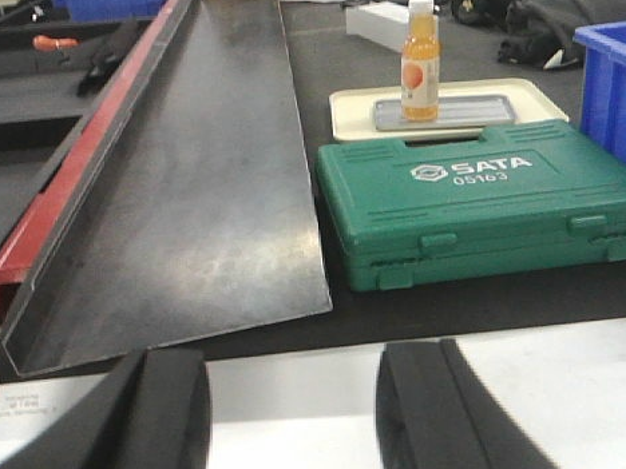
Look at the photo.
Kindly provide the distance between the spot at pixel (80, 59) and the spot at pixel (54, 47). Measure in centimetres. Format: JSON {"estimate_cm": 49.0}
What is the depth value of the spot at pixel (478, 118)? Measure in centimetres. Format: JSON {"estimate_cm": 110.4}
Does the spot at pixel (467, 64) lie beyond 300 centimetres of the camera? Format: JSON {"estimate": false}
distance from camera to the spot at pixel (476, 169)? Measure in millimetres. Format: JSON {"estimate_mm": 779}
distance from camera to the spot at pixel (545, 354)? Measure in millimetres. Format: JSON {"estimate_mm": 659}
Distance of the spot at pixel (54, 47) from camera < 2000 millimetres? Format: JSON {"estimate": false}
